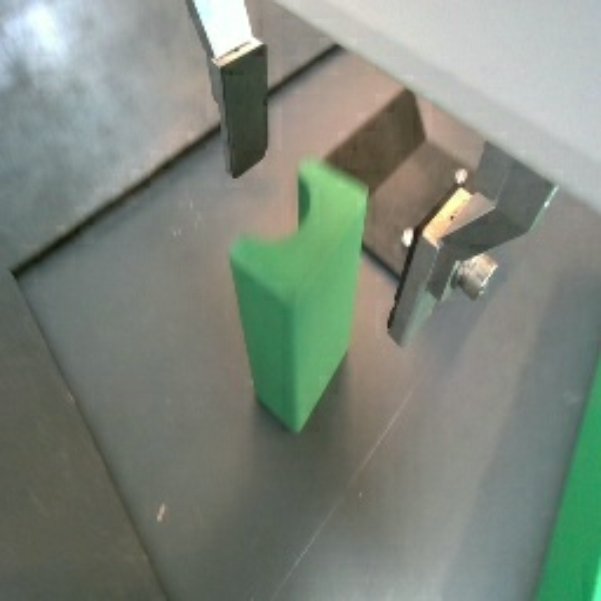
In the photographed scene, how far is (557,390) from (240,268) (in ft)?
0.70

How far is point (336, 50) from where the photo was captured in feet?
1.40

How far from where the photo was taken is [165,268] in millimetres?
281

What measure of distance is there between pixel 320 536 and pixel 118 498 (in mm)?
110

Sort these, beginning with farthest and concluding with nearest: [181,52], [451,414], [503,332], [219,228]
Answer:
1. [181,52]
2. [219,228]
3. [503,332]
4. [451,414]

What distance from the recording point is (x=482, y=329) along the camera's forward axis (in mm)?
254

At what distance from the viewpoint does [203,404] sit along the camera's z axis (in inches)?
9.08

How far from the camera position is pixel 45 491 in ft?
0.58

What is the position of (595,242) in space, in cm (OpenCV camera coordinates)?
(23.9, -3.6, 28.9)

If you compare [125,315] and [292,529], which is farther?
[125,315]

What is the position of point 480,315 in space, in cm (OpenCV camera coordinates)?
(13.2, 0.7, 25.9)

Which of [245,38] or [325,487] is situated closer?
[245,38]

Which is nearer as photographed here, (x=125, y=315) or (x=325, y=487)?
(x=325, y=487)

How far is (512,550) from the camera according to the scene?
19.2cm

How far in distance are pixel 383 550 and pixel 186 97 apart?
1.025ft

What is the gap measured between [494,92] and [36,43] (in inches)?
13.29

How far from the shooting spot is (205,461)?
21.5cm

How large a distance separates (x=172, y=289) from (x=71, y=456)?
0.349 feet

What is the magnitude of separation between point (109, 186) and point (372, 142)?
0.22 meters

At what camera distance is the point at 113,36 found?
0.996 ft

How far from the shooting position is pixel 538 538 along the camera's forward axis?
0.20 m

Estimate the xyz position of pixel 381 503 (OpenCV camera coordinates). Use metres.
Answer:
(0.049, 0.084, 0.204)

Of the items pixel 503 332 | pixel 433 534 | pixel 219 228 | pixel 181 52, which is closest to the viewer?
pixel 433 534
